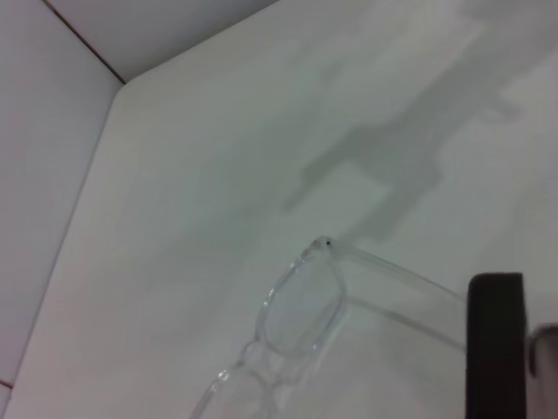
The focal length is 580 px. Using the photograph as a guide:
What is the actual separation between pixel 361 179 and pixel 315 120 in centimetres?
8.7

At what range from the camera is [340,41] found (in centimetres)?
50.6

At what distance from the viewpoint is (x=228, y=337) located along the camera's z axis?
1.225 ft

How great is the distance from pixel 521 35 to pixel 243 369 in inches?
11.12

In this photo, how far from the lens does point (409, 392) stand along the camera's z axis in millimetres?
289

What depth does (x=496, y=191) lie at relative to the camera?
13.02 inches

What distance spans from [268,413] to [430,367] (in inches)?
3.71

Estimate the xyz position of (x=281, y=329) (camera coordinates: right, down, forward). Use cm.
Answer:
(0.2, 7.3, 35.4)

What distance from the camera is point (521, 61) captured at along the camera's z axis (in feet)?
1.242

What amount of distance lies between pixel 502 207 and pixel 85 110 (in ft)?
1.497

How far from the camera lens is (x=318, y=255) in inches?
14.66

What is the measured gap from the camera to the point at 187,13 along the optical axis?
24.99 inches

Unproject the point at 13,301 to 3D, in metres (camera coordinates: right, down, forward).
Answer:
(-0.219, 0.076, 0.488)

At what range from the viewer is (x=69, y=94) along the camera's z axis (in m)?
0.610

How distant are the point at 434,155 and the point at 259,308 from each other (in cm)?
14.7

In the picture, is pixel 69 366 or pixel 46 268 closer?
pixel 69 366

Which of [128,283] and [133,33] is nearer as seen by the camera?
[128,283]

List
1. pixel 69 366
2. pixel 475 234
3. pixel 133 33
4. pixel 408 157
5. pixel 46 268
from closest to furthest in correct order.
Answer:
pixel 475 234, pixel 408 157, pixel 69 366, pixel 46 268, pixel 133 33

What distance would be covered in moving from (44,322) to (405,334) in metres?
0.324

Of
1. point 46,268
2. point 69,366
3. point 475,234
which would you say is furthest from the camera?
point 46,268

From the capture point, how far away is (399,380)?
11.62 inches

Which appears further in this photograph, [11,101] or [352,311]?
[11,101]

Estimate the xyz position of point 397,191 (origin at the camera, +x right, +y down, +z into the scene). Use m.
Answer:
(0.074, -0.011, 0.369)
